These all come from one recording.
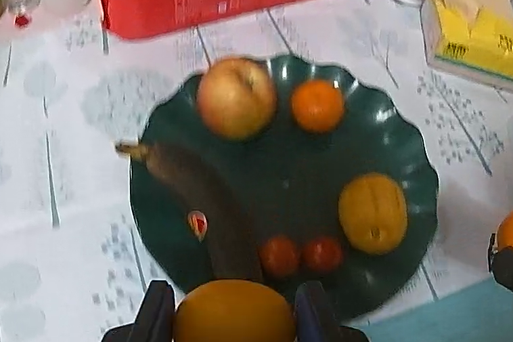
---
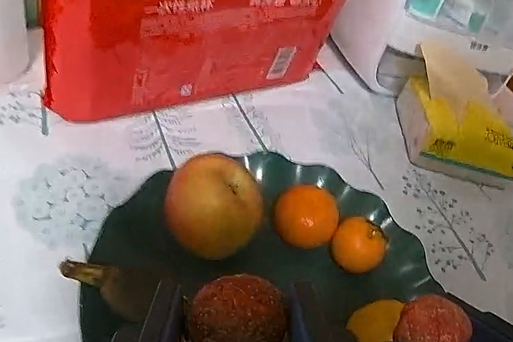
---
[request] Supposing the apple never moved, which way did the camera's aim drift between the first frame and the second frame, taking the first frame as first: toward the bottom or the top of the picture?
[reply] The top.
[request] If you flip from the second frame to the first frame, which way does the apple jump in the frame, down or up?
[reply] Up.
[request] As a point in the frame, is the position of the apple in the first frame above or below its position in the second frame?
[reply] Above.
